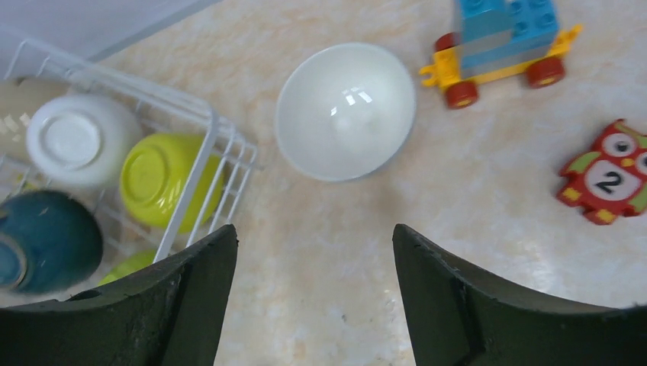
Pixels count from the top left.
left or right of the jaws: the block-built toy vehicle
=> Right, as far as I can tell.
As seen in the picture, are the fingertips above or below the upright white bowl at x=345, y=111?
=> The fingertips appear below the upright white bowl at x=345, y=111 in the picture.
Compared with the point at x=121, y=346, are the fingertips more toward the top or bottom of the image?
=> The fingertips are closer to the top edge than the point at x=121, y=346.
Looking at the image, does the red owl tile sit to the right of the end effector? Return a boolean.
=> true
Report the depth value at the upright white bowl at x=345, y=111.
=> Maybe 12.7 in.
